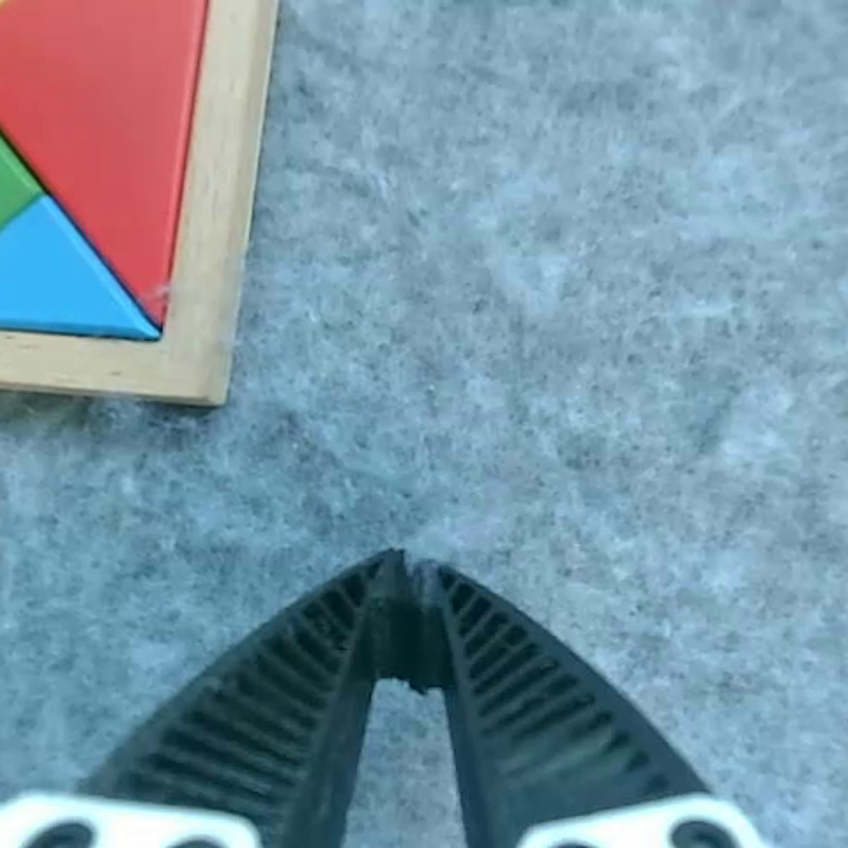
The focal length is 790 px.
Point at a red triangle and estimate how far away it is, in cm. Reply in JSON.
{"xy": [85, 83], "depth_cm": 14.2}
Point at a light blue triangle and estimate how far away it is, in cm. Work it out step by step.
Pixel: (36, 278)
Edge pixels: (28, 329), (37, 200)
Span in the image = sqrt((37 - 28)^2 + (329 - 200)^2) = 129 px
True span ≈ 2.3 cm
Distance = focal length * true span / span in the image = 790 * 2.3 / 129 = 14.1 cm
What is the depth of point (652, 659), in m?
0.131
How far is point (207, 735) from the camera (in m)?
0.087
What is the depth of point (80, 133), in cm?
14.1
